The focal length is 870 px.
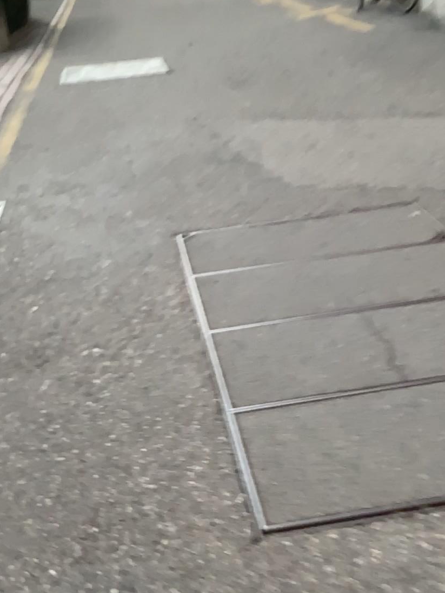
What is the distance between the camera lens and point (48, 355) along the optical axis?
3.08 metres

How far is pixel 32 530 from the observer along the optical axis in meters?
2.16

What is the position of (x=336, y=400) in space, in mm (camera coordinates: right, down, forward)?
(341, 310, 2600)

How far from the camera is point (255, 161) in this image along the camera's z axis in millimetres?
4794

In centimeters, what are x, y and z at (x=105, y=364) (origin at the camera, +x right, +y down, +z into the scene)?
(-40, 23, 298)

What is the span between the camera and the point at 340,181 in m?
4.39

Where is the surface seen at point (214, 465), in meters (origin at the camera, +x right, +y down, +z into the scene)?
(-0.02, 0.45, 2.35)

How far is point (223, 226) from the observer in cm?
417

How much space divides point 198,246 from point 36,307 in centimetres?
84

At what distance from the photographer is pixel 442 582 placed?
6.08ft

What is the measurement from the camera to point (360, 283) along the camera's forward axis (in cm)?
339

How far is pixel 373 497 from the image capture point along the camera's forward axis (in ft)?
7.03

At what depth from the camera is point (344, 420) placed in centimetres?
249
